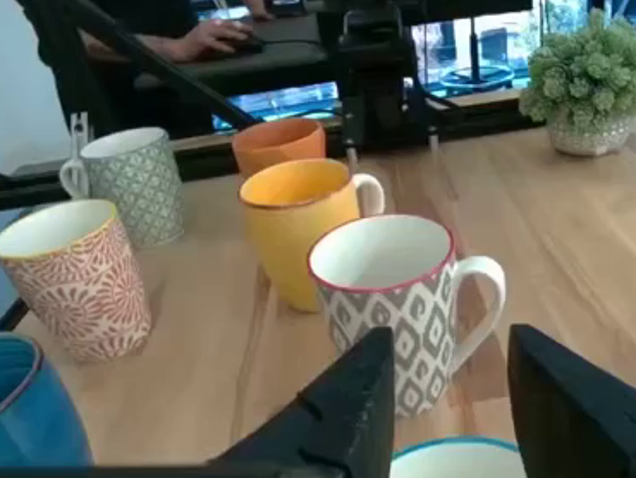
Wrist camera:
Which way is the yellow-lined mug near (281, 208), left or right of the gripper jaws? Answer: Confirmed: left.
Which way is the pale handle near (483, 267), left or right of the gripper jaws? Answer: Confirmed: right.
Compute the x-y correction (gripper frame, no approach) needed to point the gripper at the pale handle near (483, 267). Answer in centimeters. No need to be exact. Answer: To center the pale handle near (483, 267) on the tool axis, the gripper moves 3 centimeters right and 6 centimeters down.
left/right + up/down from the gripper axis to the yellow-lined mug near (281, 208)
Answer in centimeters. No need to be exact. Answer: Move the gripper 9 centimeters left and 5 centimeters down.
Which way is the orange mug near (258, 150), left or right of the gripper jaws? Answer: Confirmed: left.
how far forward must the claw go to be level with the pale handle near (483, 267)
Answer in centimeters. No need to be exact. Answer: 19 centimeters or so.
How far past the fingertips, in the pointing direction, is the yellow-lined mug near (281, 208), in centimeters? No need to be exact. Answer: 28 centimeters forward.
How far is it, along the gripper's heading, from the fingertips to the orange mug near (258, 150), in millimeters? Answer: 417 millimeters forward.
